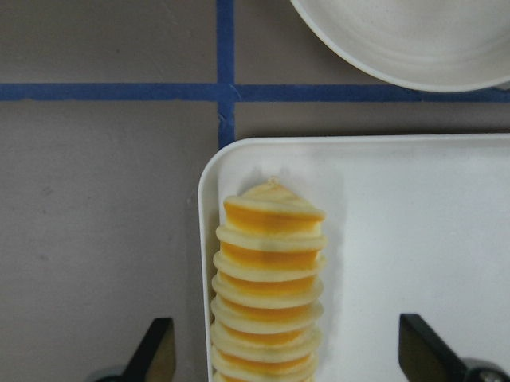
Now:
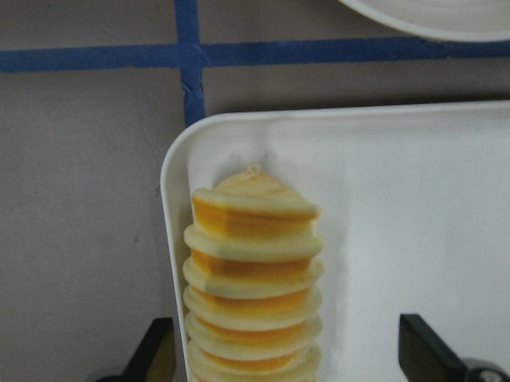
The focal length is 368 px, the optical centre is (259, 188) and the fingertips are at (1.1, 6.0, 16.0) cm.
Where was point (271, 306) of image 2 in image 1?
[286, 288]
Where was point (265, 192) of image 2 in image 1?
[283, 199]
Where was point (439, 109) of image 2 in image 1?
[415, 139]
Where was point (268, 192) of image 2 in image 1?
[286, 198]
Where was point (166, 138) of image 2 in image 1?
[202, 156]
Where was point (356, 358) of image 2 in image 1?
[349, 342]
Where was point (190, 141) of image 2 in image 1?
[222, 159]
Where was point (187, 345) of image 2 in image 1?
[210, 327]
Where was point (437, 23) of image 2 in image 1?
[414, 78]
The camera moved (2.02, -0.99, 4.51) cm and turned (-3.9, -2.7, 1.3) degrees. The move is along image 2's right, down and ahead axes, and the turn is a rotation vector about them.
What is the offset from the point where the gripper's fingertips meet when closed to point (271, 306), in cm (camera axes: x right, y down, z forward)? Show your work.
In image 1: (286, 288)
Lens distortion: small
Corrected for the turn = (286, 288) rotated by (3.9, 2.7, -1.3) degrees = (305, 261)
Parallax in y = 261 - 306 = -45 px
Pixels from centre = 261 - 188 = 73 px
Depth = (focal length * move down - pixels from centre * move ahead) / parallax = (368 * (-0.99) - 73 * 4.51) / (-45) = (-364.32 - 329.23) / (-45) = -693.55 / (-45) = 15.4 cm
Right of the camera = (x - centre x) * depth / focal length = (271 - 259) * 15.4 / 368 = 0.5 cm
Down from the camera = (y - centre y) * depth / focal length = (306 - 188) * 15.4 / 368 = 4.9 cm
Offset = (right, down, depth) - fingertips = (0.5, 4.9, 15.4) - (1.1, 6.0, 16.0) = (-0.6, -1.1, -0.6) cm
Would closing now pinch that exact spot? maybe
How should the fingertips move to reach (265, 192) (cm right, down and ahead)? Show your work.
In image 1: (283, 199)
Lens distortion: small
Corrected for the turn = (283, 199) rotated by (3.9, 2.7, -1.3) degrees = (300, 173)
Parallax in x = 300 - 265 = 35 px
Pixels from centre = 300 - 259 = 41 px
Depth = (focal length * move right - pixels from centre * move ahead) / parallax = (368 * 2.02 - 41 * 4.51) / 35 = (743.36 - 184.91) / 35 = 558.45 / 35 = 16.0 cm
Right of the camera = (x - centre x) * depth / focal length = (265 - 259) * 16.0 / 368 = 0.3 cm
Down from the camera = (y - centre y) * depth / focal length = (192 - 188) * 16.0 / 368 = 0.2 cm
Offset = (right, down, depth) - fingertips = (0.3, 0.2, 16.0) - (1.1, 6.0, 16.0) = (-0.8, -5.8, 0.0) cm
Would closing now pinch that exact spot? no
